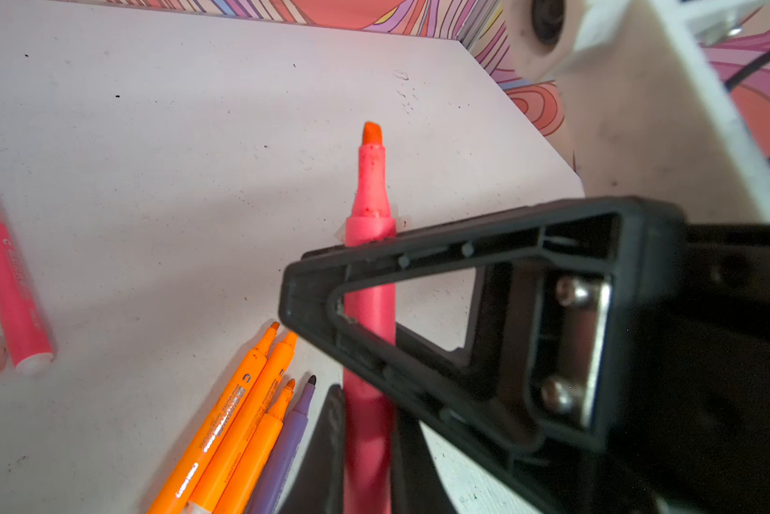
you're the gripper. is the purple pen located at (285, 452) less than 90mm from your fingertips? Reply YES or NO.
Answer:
NO
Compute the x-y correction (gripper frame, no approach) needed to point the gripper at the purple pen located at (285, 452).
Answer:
left: 49mm, down: 124mm
